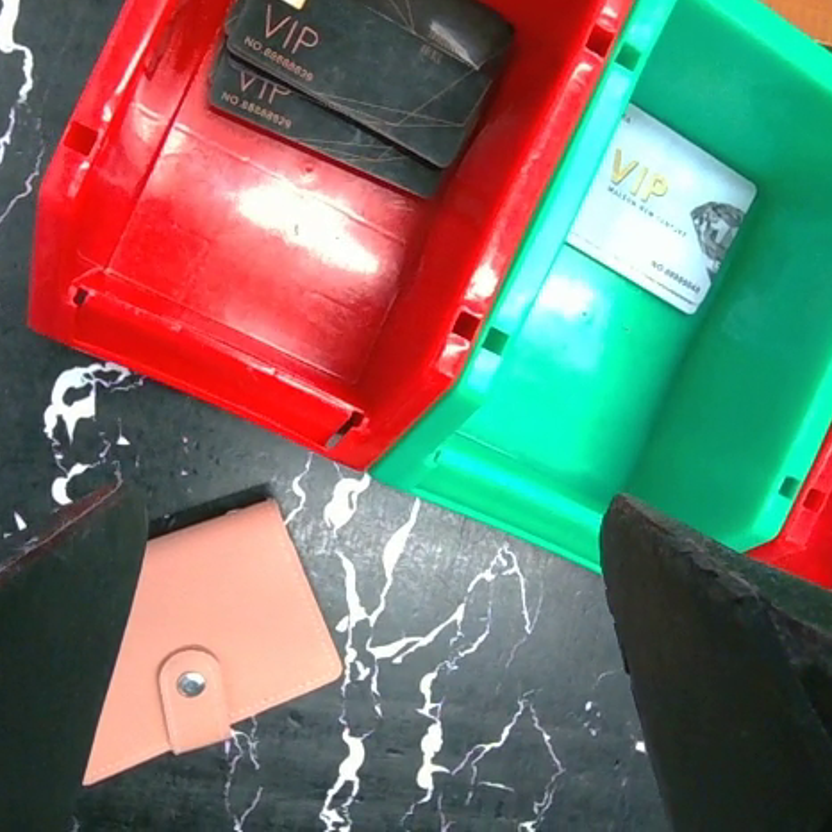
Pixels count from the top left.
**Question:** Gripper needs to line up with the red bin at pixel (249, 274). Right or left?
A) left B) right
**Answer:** A

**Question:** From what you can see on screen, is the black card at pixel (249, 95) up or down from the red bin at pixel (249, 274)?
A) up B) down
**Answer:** A

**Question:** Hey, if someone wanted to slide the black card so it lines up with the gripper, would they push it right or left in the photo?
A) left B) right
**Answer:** B

